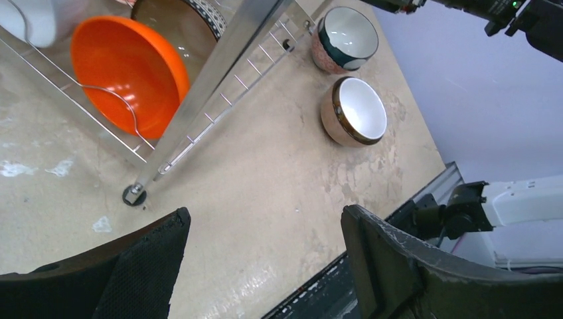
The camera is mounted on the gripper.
how far do the fingers have to go forward to get to the white bowl seen at (53, 16) Around 151 mm
Lateral offset, tool tip to the white bowl seen at (53, 16)? Left by 173 mm
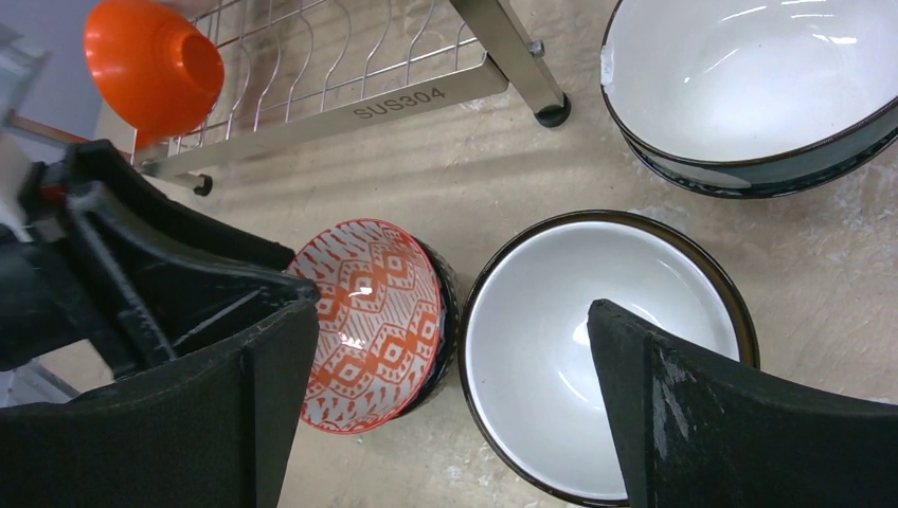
how far do the fingers have to go forward to get to the red-patterned bowl seen at (363, 259) Around 94 mm
Lateral offset, tool tip to the white bowl seen at (588, 256)? Right by 62 mm
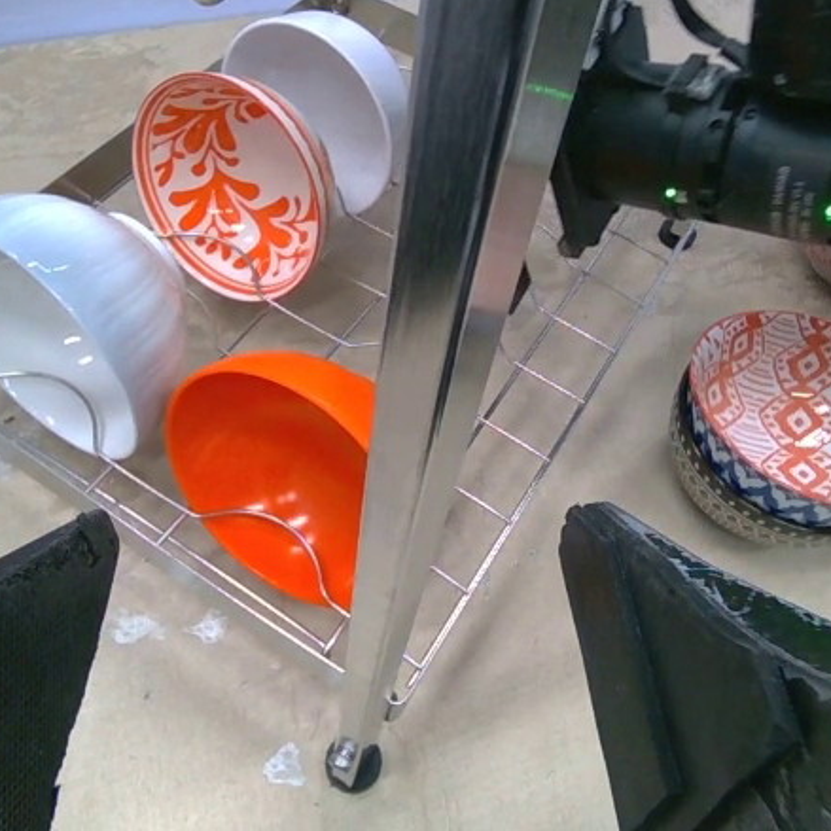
how far do the fingers have to go forward to get to the plain white bowl seen at (52, 277) Around 139 mm
Lateral offset, tool tip to the plain white bowl seen at (52, 277)? Left by 114 mm
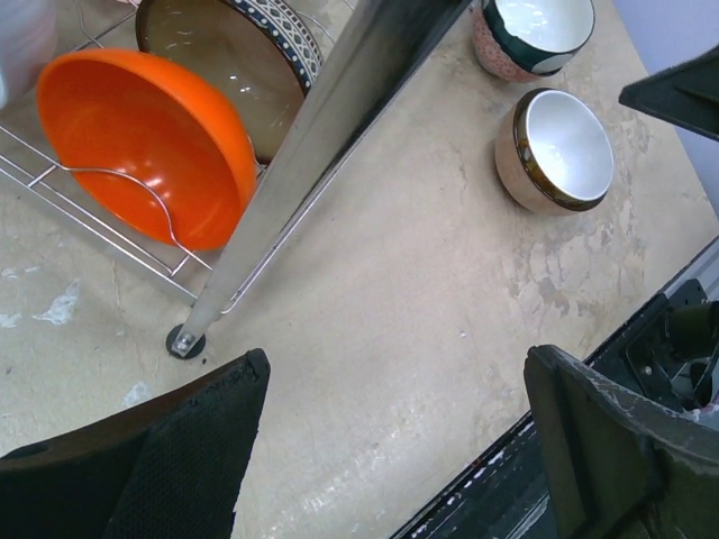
how far do the fingers have to go forward to get to the larger white bowl seen at (1, 30) Around 135 mm
Lateral offset, tool tip to the larger white bowl seen at (1, 30)? Left by 177 mm
